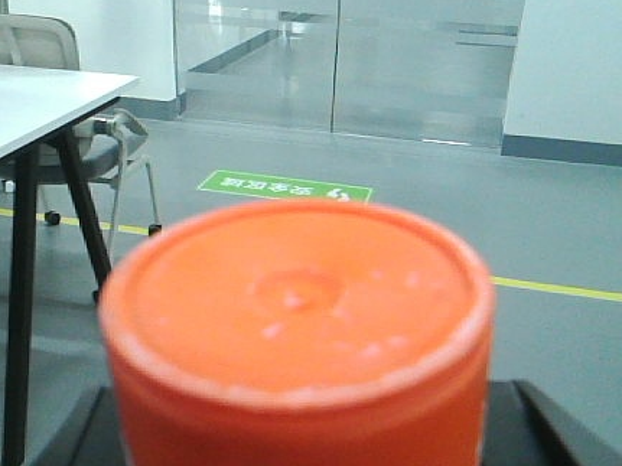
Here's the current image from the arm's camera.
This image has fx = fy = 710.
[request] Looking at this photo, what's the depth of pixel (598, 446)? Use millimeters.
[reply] 85 mm
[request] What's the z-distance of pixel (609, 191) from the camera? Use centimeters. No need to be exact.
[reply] 334 cm
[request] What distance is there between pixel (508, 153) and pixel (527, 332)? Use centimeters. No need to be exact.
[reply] 170 cm
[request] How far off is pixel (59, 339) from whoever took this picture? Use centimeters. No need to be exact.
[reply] 199 cm
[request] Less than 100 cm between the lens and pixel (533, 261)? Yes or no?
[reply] no
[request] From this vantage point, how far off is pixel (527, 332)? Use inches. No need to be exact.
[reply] 85 in
